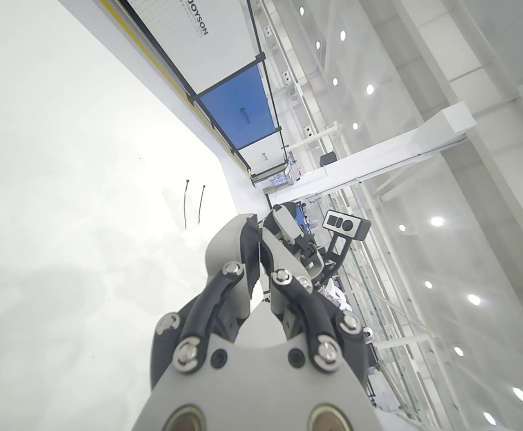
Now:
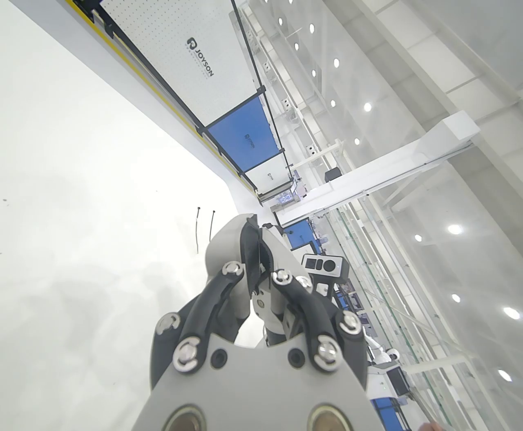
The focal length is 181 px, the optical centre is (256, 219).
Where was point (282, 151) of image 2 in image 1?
[278, 129]
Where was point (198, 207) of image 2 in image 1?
[187, 180]
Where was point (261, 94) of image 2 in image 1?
[260, 63]
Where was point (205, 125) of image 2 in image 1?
[197, 92]
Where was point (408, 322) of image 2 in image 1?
[383, 304]
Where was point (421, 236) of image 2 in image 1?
[405, 226]
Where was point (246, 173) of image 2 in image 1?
[240, 150]
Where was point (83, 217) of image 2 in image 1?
[52, 182]
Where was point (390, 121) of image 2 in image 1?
[391, 107]
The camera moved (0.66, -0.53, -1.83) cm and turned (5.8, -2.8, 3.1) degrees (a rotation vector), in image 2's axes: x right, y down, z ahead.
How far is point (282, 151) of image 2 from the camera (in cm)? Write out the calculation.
In image 1: (278, 129)
Lens distortion: small
Corrected for the turn = (278, 129) rotated by (-5.8, 2.8, -3.1) degrees = (282, 149)
Disparity in y = 149 − 151 = -2 px, too small to triangulate
Depth ≈ 254.7 cm
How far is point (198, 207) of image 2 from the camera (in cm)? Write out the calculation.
In image 1: (187, 180)
Lens distortion: small
Corrected for the turn = (187, 180) rotated by (-5.8, 2.8, -3.1) degrees = (196, 203)
Disparity in y = 203 − 207 = -4 px, too small to triangulate
Depth ≈ 46.9 cm
